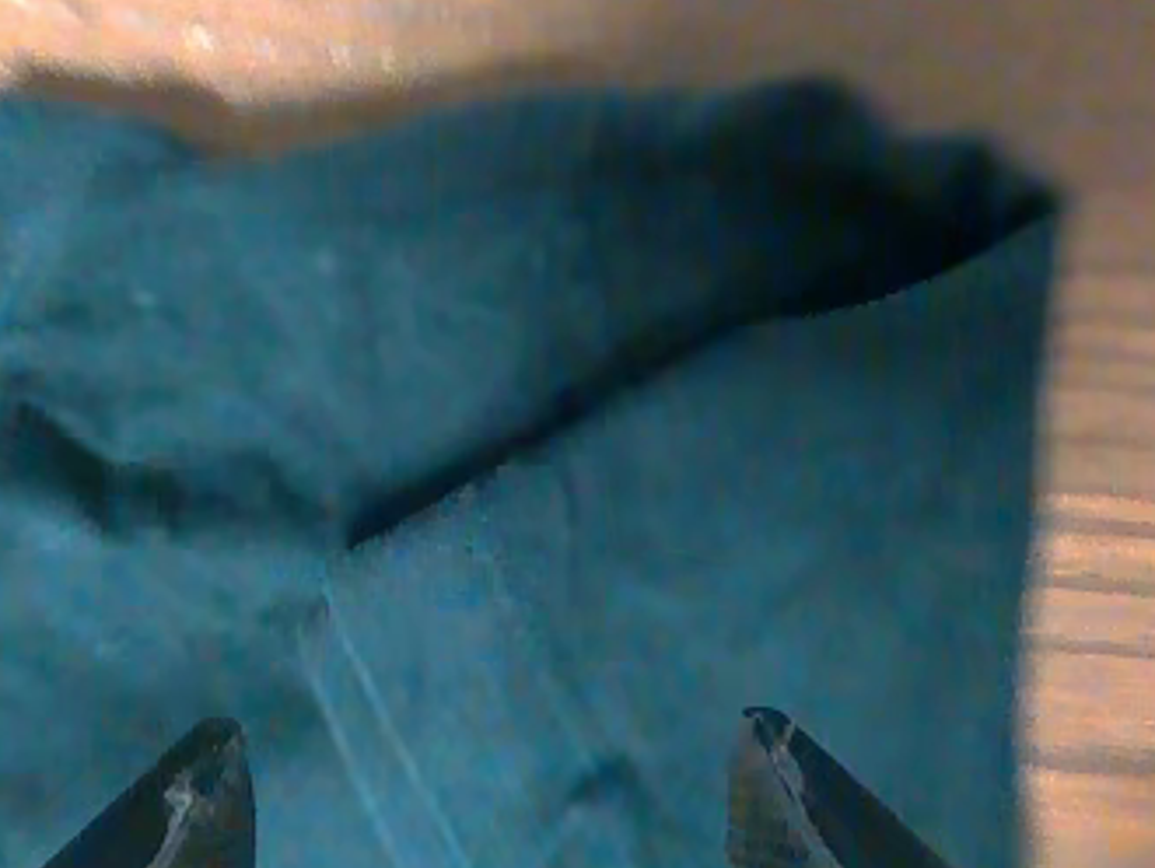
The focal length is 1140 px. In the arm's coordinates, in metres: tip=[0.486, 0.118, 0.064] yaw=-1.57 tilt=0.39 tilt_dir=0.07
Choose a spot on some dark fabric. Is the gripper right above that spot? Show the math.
Dark fabric: pixel (449, 446)
Going straight down, the gripper lands at: (498, 606)
Gap right in the image: about -0.008 m
Gap up in the image: about 0.024 m
Image right, in the arm's axes = (cos(yaw), sin(yaw)) = (cos(-1.57), sin(-1.57)) = (0.001, -1.000)
Image up, in the arm's axes = (-sin(yaw), cos(yaw)) = (1.000, 0.001)
Move = gap right * image right + gap up * image up = -0.008 * (0.001, -1.000) + 0.024 * (1.000, 0.001) = (0.024, 0.008) m
Goal = tip + move = (0.486, 0.118) + (0.024, 0.008) = (0.510, 0.126) m
Distance to move = sqrt(0.024^2 + 0.008^2) = 0.025 m
Lined up (within 0.02 m)? 0.025 >= 0.02, so no
